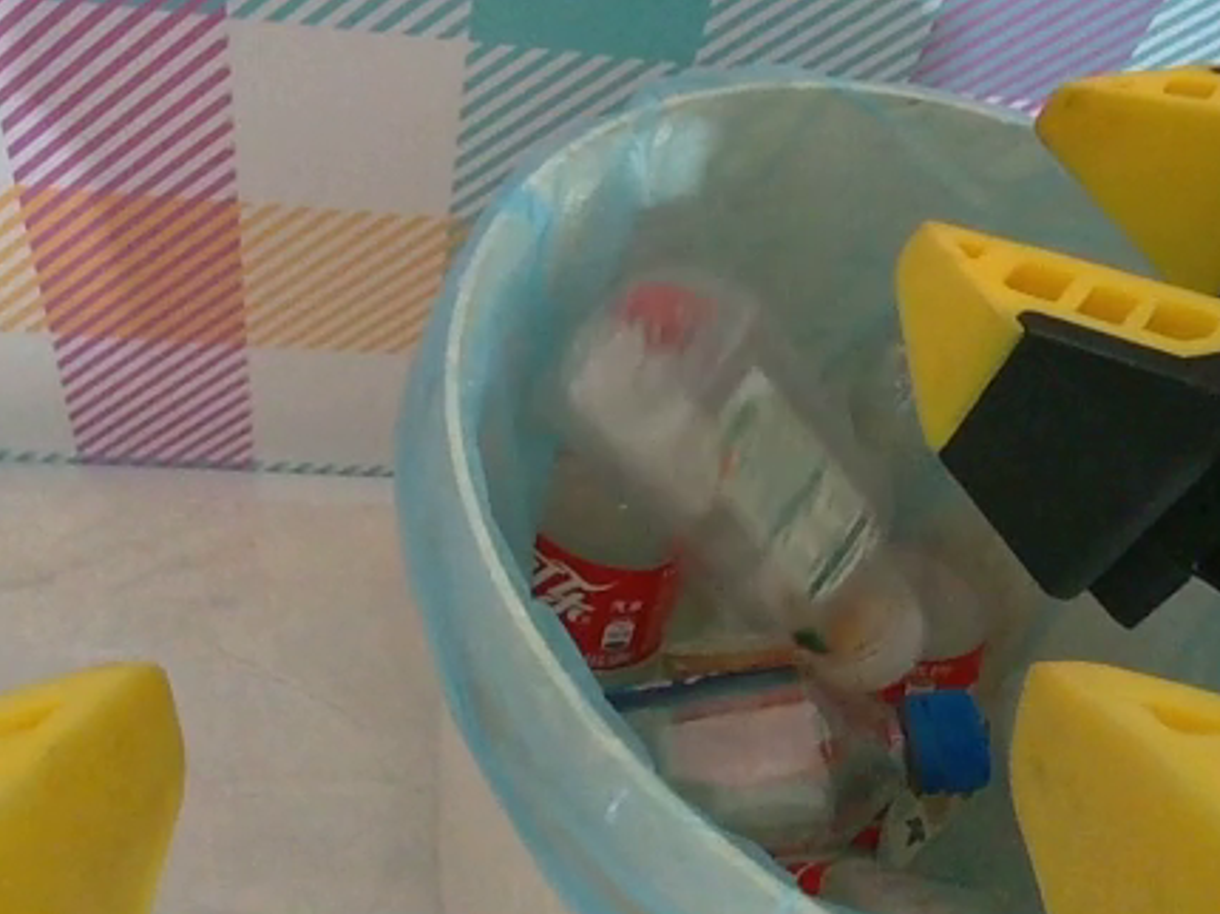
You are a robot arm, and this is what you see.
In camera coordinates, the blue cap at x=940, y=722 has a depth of 0.35 m.
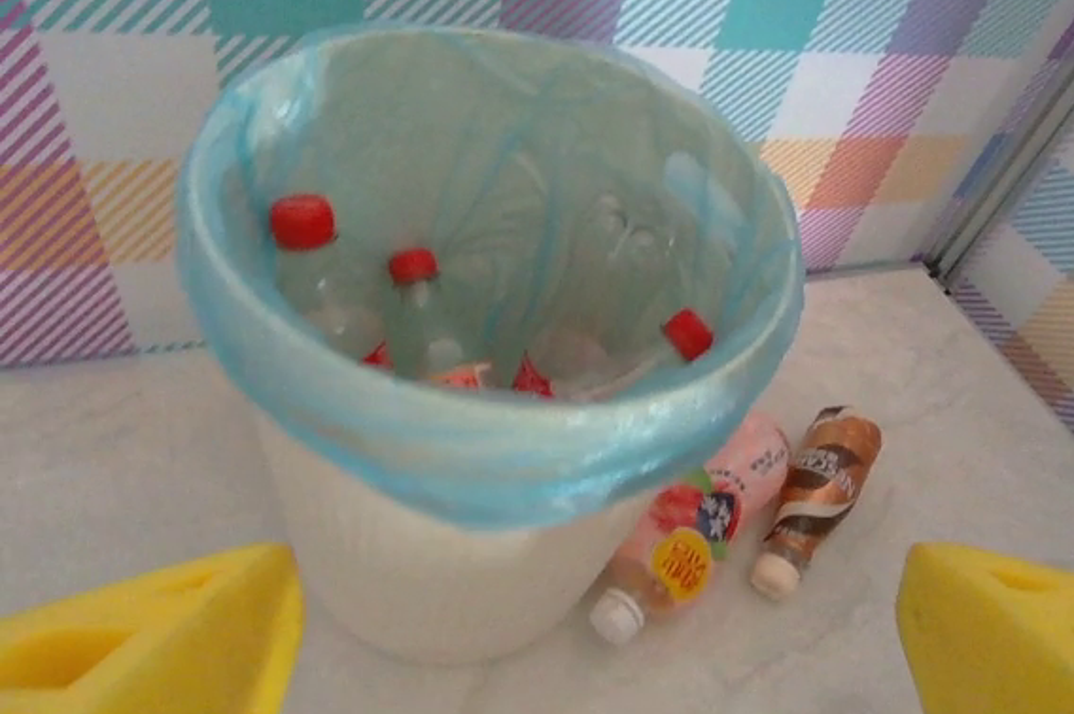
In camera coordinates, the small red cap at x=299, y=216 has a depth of 0.36 m.
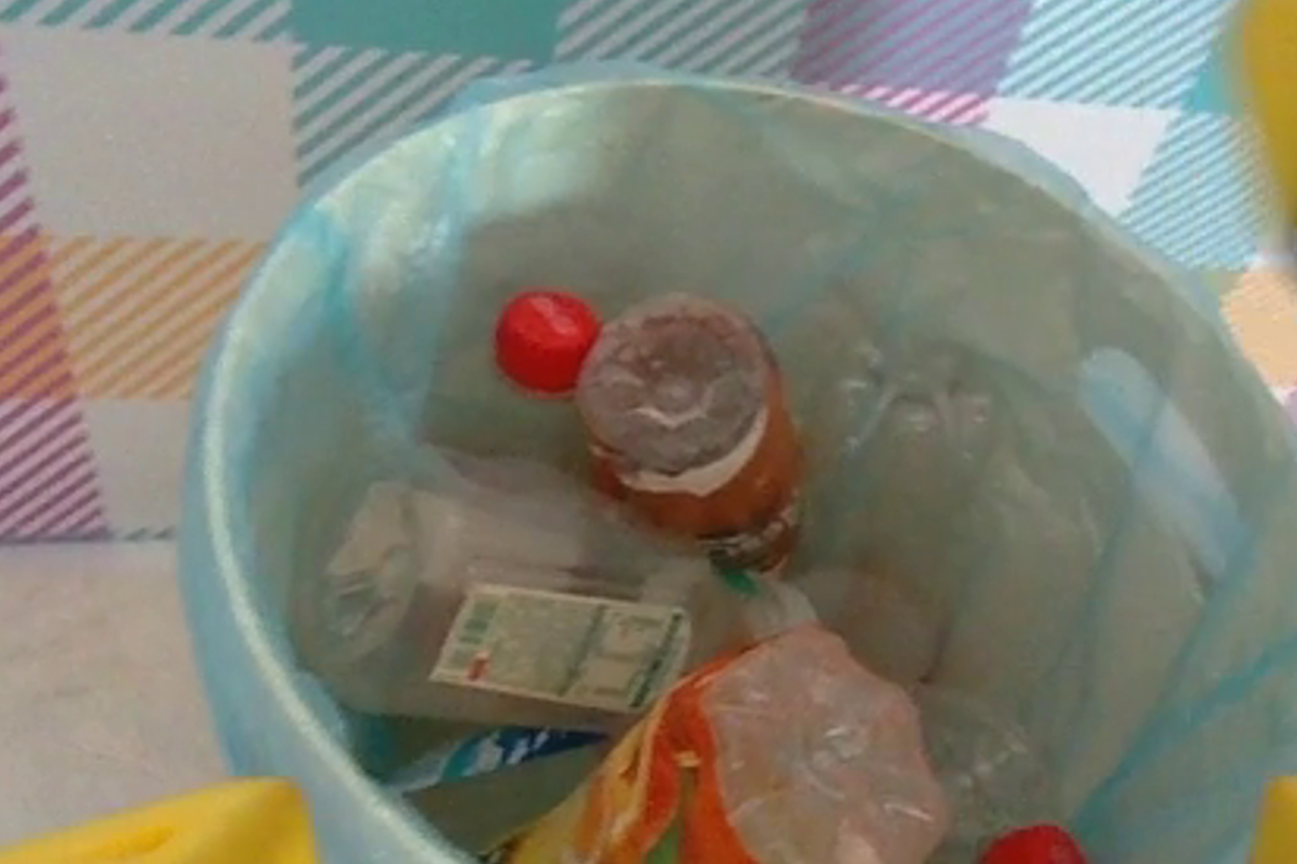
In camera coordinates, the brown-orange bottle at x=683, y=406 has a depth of 0.34 m.
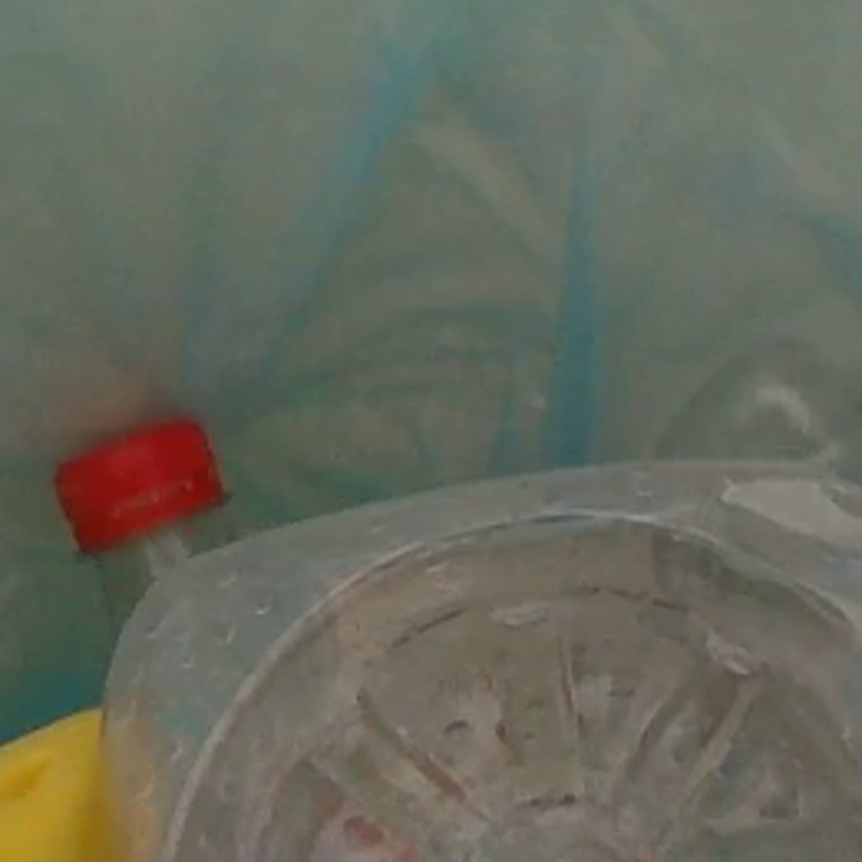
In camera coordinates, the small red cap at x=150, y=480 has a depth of 0.25 m.
